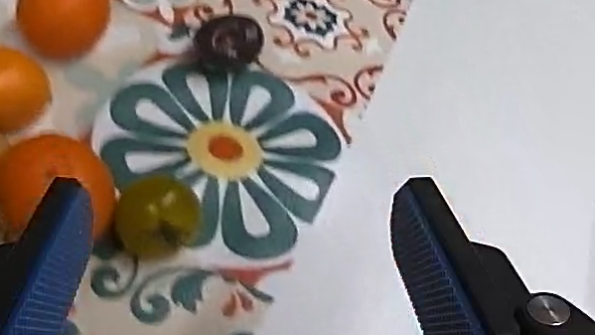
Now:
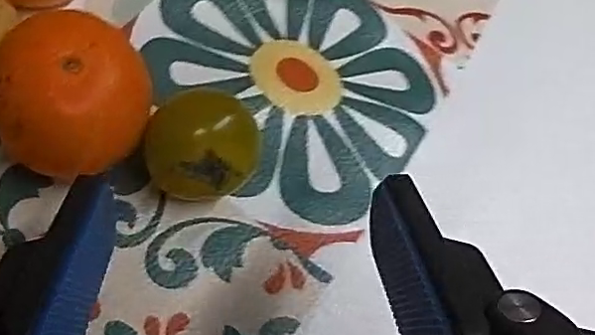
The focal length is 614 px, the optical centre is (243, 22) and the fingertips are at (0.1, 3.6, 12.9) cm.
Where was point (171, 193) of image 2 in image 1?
[141, 254]
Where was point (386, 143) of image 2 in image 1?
[303, 190]
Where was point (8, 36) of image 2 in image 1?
out of view
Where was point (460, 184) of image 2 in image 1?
[368, 215]
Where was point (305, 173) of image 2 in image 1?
[241, 223]
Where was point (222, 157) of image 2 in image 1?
[172, 223]
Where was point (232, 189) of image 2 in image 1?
[186, 244]
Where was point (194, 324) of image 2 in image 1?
out of view
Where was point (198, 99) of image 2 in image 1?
[150, 183]
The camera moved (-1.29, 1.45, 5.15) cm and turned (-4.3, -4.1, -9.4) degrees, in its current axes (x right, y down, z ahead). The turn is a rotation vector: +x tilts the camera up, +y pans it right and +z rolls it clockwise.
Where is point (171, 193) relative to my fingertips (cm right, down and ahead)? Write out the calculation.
In image 1: (141, 254)
Lens distortion: too large to triangulate
Estimated depth ≈ 14.6 cm
Right of the camera ≈ -1.8 cm
Down from the camera ≈ 4.2 cm
Offset = (right, down, depth) - fingertips = (-1.8, 4.2, 14.6) - (0.1, 3.6, 12.9) = (-1.9, 0.6, 1.7) cm
Between the fingers? maybe
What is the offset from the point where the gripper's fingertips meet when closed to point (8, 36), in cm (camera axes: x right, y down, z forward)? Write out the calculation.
In image 1: out of view, so can't triangulate
Estimated depth ≈ 14.0 cm
Right of the camera ≈ -5.6 cm
Down from the camera ≈ 0.3 cm
Offset = (right, down, depth) - fingertips = (-5.6, 0.3, 14.0) - (0.1, 3.6, 12.9) = (-5.7, -3.3, 1.1) cm
Between the fingers? no
